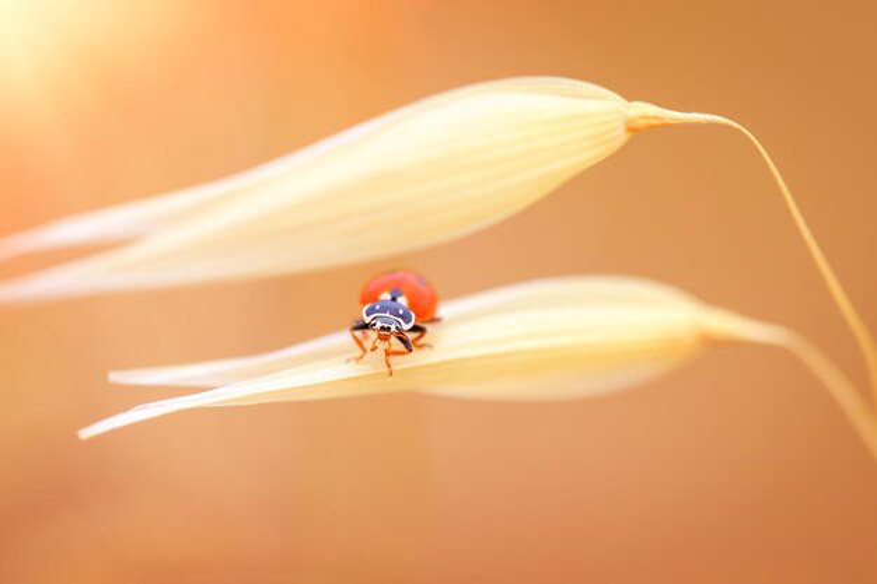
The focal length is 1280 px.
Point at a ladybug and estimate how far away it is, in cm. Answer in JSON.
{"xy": [394, 313], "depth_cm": 5.4}
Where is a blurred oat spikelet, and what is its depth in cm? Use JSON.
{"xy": [500, 355], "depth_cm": 4.8}
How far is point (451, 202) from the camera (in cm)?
4.7
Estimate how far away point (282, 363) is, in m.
0.047
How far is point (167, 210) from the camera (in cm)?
4.7
